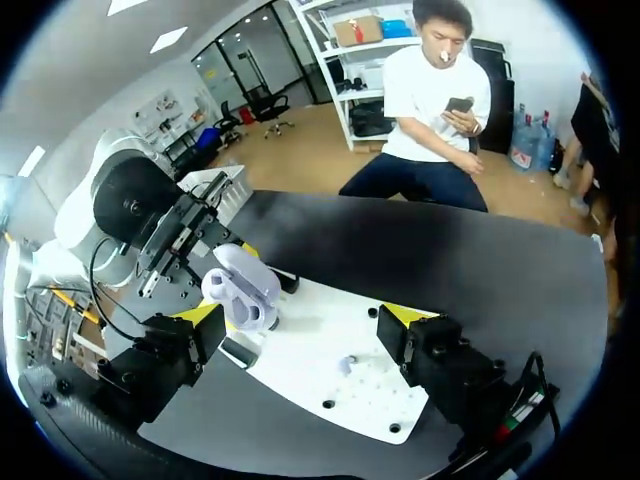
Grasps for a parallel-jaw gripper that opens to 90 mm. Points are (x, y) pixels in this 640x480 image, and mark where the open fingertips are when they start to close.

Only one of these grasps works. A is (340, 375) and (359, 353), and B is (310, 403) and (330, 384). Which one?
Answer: A

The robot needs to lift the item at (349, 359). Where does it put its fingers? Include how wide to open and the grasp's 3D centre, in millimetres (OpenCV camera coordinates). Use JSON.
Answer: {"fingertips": [[334, 363], [364, 366]], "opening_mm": 34, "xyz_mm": [45, 145, 197]}

